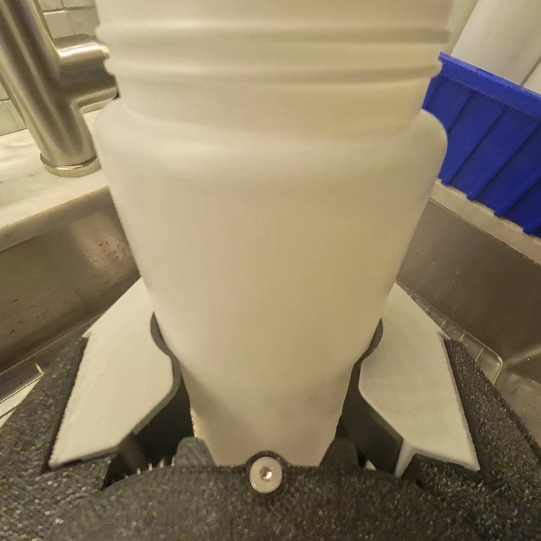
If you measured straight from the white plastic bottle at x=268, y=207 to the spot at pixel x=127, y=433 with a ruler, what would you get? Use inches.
2.2 in
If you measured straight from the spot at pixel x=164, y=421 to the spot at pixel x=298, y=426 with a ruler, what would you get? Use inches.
1.5 in
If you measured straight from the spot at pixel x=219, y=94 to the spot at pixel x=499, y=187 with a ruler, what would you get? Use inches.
14.2 in
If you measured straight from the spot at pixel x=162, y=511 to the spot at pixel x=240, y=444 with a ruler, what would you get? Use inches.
1.9 in
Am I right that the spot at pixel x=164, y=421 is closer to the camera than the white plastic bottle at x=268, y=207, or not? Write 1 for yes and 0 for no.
0
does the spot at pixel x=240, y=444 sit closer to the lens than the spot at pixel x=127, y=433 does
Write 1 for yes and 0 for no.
0
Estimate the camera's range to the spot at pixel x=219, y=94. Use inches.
1.5 in
